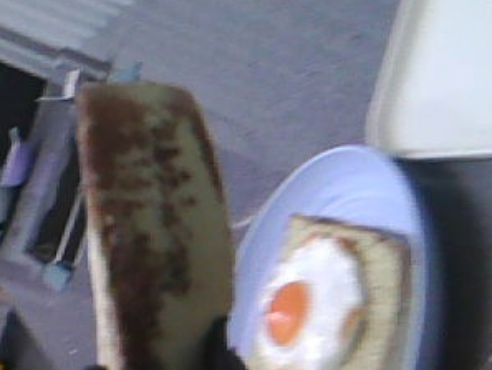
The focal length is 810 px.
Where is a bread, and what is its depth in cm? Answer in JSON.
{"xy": [158, 228], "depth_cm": 10.3}
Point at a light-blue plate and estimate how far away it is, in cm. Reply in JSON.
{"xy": [348, 185], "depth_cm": 47.2}
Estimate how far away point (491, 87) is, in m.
0.408
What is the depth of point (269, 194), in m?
0.625
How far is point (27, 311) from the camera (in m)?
1.403
